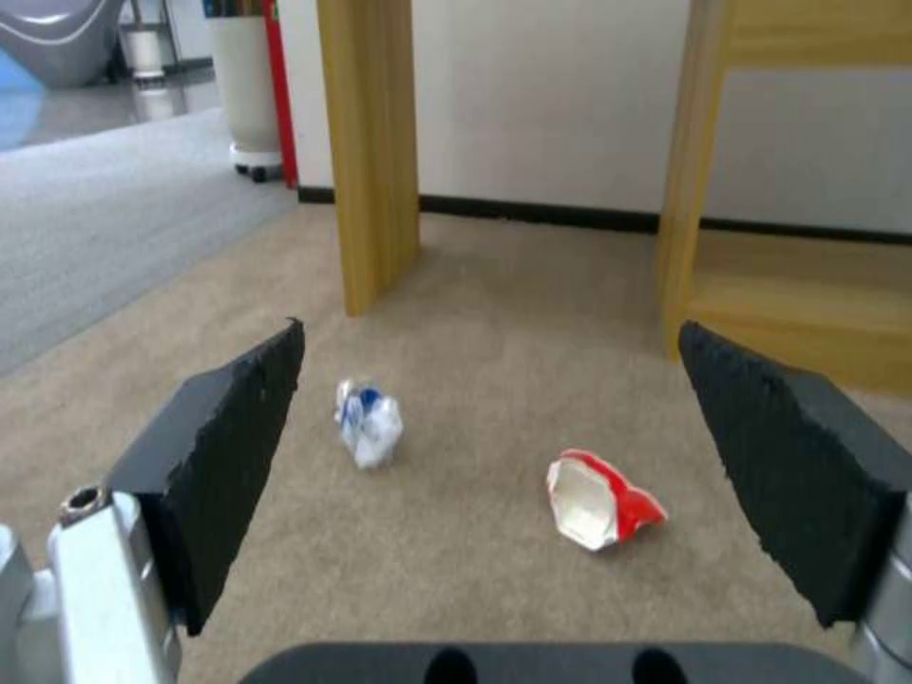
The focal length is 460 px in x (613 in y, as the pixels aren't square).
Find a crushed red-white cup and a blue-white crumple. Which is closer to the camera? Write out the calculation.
Crushed red-white cup: at (598, 500), depth ≈ 56.9 cm
Blue-white crumple: at (368, 426), depth ≈ 68.1 cm
Compare the depths: 56.9 < 68.1
Answer: crushed red-white cup
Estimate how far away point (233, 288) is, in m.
1.211
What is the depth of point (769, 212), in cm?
133.2
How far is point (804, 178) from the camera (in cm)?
127.9
